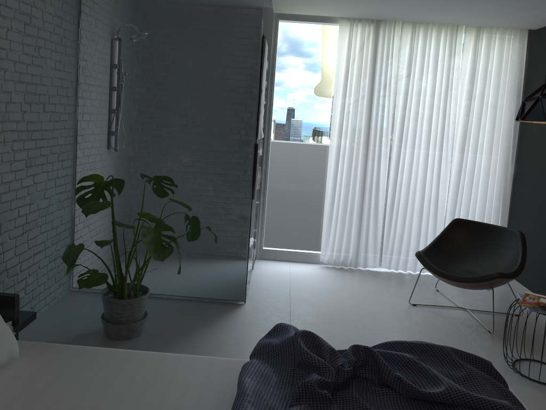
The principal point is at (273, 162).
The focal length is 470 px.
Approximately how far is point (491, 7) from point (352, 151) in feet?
5.71

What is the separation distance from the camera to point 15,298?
2.49 metres

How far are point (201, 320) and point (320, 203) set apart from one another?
77.0 inches

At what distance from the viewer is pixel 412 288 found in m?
4.36

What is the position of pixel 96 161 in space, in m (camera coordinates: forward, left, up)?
(3.66, 1.37, 0.01)

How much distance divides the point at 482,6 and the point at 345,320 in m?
2.69

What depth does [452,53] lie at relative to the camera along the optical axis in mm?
4600

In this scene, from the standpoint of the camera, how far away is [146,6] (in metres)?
3.53

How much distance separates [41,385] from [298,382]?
959mm

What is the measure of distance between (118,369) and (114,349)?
161 millimetres

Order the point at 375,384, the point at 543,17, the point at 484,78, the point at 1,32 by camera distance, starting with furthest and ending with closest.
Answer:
1. the point at 484,78
2. the point at 543,17
3. the point at 1,32
4. the point at 375,384

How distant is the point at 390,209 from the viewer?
4.75m

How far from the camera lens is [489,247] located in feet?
13.4

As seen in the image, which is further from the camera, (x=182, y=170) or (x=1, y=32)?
(x=182, y=170)

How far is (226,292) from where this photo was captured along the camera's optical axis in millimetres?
3728

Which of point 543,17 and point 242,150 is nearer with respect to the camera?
point 242,150

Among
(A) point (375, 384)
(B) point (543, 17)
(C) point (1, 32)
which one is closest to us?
(A) point (375, 384)

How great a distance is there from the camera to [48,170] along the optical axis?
3.28m

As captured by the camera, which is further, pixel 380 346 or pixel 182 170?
pixel 182 170

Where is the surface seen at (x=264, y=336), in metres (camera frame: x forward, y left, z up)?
(2.00, 0.04, -0.74)

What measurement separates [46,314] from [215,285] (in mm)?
1213

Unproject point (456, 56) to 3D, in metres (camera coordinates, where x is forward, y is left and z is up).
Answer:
(4.61, -1.79, 1.04)

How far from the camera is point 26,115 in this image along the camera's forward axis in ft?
9.66
